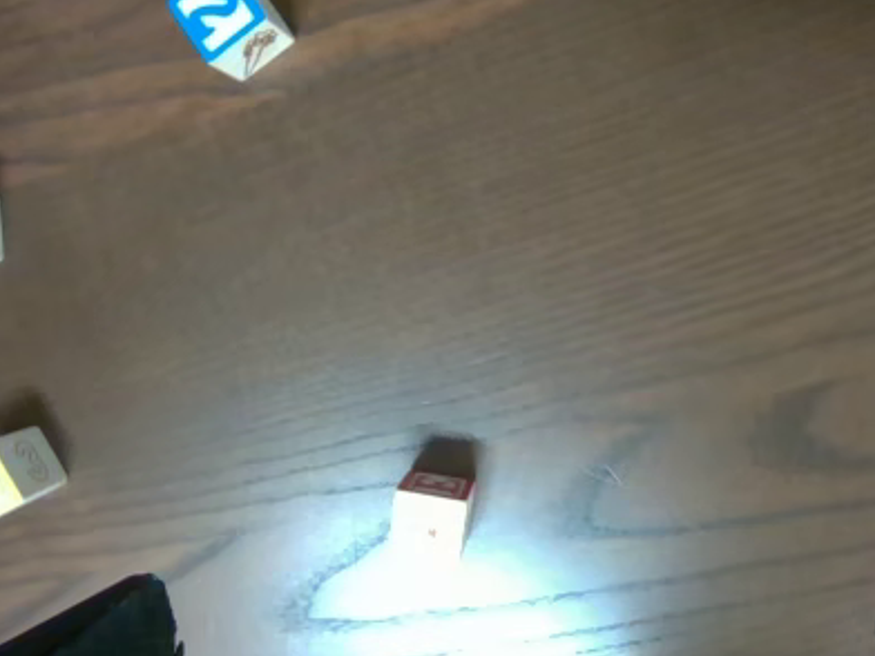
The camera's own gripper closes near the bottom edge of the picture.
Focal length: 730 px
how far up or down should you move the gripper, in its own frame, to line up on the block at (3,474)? 3.9 inches down
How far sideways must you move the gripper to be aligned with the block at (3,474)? 8.7 inches left
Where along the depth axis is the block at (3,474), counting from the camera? 12.1 inches
